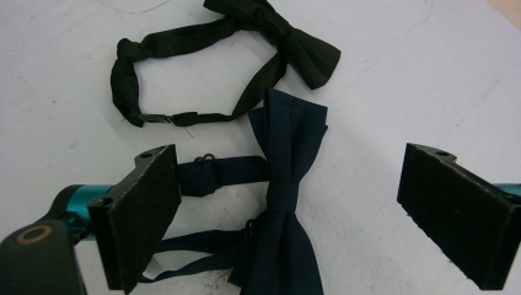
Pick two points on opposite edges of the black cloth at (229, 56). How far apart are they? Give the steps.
True size ≈ 12.2 cm
Endpoints: (114, 100), (299, 30)
Size in pixels = √((299 - 114)² + (100 - 30)²) = 198 px
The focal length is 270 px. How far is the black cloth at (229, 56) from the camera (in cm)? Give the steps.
Distance from the camera = focal length × true size / size in pixels = 270 × 12.2 / 198 = 16.6 cm
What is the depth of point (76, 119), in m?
0.17
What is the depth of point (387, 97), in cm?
18.8
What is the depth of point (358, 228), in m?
0.17
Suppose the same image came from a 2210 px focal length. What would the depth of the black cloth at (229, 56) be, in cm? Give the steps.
Distance from the camera = focal length × true size / size in pixels = 2210 × 12.2 / 198 = 136.2 cm
